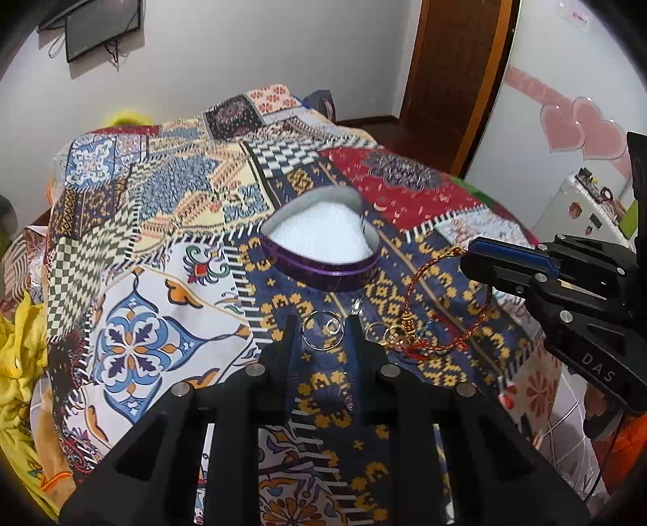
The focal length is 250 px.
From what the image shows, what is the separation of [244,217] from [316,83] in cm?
153.8

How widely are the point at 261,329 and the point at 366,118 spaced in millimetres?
2073

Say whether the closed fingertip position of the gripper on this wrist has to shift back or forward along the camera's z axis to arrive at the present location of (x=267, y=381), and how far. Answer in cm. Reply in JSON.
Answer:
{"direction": "back", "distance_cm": 5.7}

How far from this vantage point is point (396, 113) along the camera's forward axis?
1.857 m

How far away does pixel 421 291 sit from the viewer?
193 millimetres

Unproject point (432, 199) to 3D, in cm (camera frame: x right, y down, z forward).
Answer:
(12.4, -7.2, 26.3)

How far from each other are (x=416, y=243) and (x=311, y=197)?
0.108 meters

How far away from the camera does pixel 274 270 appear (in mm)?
213

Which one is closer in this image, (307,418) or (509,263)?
(509,263)

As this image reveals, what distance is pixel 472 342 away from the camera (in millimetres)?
158

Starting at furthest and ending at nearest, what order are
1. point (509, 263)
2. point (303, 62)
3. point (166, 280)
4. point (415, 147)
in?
point (415, 147) > point (303, 62) > point (166, 280) > point (509, 263)

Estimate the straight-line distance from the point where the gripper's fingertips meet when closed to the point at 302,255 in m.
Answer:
0.066

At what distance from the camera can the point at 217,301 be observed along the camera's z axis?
0.612 feet

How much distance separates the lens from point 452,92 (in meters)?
1.292

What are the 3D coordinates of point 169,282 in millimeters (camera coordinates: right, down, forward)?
(-128, 18, 176)

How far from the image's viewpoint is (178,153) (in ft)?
1.041

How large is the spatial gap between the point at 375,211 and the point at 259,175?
0.491 ft

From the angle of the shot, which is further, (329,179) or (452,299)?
(329,179)

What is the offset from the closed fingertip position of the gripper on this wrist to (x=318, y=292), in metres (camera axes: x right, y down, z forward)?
(-0.005, -0.010, 0.068)

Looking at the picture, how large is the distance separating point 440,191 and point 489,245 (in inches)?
7.32

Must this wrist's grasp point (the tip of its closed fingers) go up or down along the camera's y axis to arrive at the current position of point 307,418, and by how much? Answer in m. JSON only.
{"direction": "down", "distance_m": 0.058}

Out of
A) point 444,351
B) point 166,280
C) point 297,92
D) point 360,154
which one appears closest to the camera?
point 444,351

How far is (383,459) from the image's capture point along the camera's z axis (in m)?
0.108

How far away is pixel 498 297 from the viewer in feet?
0.595

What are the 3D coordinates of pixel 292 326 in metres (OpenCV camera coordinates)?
(-0.014, 0.029, 0.107)

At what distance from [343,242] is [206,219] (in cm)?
15.2

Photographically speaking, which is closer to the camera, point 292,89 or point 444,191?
point 444,191
